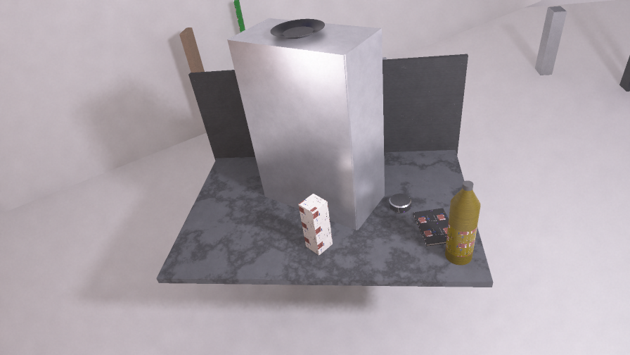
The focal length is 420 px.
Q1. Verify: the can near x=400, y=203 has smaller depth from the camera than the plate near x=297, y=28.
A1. Nope

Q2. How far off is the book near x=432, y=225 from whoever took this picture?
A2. From the viewpoint of this photo, the book near x=432, y=225 is 1.54 metres away.

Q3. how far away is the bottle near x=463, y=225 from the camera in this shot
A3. The distance between the lens and the bottle near x=463, y=225 is 1.29 metres.

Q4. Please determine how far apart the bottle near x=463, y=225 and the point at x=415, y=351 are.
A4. The direct distance between the bottle near x=463, y=225 and the point at x=415, y=351 works out to 0.79 metres.

